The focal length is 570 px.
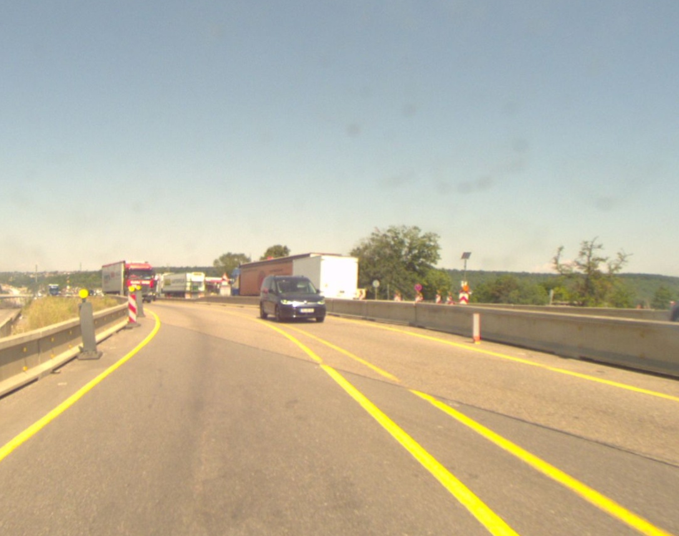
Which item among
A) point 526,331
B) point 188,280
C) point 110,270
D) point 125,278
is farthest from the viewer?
point 188,280

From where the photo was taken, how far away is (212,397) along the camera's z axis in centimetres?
795

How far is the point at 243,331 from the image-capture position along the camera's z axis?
17.8m

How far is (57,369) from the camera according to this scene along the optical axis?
963 centimetres

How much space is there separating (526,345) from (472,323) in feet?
8.56

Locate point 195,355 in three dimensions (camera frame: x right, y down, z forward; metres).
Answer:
(-3.31, 1.96, 12.22)

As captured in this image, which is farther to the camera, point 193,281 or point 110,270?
point 193,281

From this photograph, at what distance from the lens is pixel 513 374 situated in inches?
393

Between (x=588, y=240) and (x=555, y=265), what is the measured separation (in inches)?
171

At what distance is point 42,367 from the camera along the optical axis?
29.7ft

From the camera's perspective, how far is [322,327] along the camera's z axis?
1982 centimetres

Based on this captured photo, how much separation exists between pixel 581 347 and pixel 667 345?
6.58 feet

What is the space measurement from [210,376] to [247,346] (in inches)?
164

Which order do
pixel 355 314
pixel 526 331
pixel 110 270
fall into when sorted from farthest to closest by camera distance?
1. pixel 110 270
2. pixel 355 314
3. pixel 526 331

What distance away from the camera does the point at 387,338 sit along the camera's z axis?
1606 cm

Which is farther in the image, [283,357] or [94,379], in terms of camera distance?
[283,357]

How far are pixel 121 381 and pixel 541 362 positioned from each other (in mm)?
7773

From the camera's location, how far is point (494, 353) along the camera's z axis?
12.9 metres

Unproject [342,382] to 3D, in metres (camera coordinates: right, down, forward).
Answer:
(-0.04, 1.78, 8.94)

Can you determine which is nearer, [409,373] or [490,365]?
[409,373]

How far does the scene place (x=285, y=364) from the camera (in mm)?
10867

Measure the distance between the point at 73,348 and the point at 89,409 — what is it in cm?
498

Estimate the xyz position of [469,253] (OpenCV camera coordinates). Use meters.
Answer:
(6.84, -0.79, 34.21)
